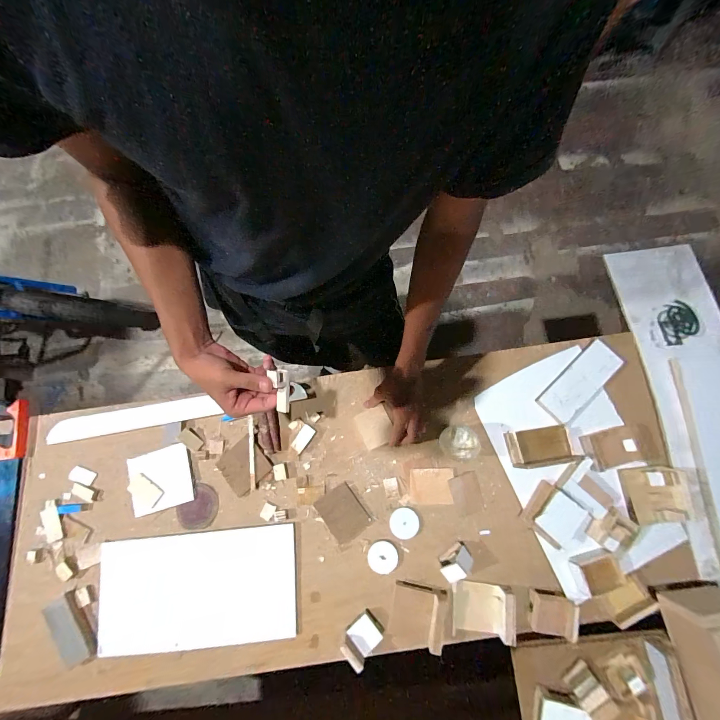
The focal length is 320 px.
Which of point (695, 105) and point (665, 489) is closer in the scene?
point (665, 489)

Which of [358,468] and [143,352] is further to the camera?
[143,352]

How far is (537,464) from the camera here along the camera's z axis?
610 millimetres

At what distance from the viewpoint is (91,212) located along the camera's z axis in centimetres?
151.1

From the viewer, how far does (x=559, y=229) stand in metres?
1.545

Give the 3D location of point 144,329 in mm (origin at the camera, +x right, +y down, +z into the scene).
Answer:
(-1028, -144, 1525)

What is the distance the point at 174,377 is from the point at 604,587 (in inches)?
62.60

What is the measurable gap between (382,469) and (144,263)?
527 mm

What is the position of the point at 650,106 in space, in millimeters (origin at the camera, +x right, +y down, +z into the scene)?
(1353, -1181, 1485)

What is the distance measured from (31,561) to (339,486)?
0.585 m

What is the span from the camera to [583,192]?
5.115ft

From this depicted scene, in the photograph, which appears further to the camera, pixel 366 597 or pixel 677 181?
pixel 677 181

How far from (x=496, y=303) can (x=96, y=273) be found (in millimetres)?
1852

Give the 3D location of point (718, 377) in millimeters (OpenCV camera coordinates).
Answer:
(753, 36, 670)

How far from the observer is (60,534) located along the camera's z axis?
0.607 meters

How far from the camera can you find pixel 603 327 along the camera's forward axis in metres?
1.390

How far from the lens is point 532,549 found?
2.011ft

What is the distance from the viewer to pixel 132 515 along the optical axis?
62.5cm

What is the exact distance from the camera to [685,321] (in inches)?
26.07

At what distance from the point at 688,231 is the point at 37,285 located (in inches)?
100.13

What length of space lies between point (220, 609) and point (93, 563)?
260 mm
